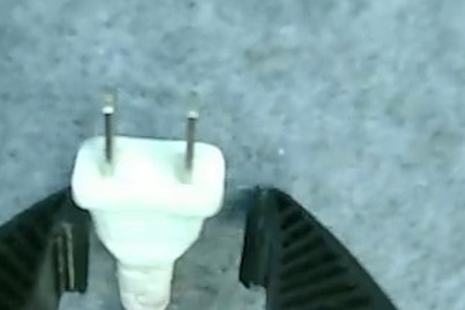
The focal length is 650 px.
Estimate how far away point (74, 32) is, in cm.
10.1
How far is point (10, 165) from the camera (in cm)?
11.4
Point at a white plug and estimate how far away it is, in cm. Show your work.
Pixel: (148, 181)
Opposite edges: (76, 160), (201, 228)
Apparent size = sqrt((201 - 76)^2 + (228 - 160)^2) = 142 px
Actual size: about 2.4 cm
Depth = focal length * actual size / apparent size = 650 * 2.4 / 142 = 11.0 cm
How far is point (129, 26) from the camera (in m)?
0.100
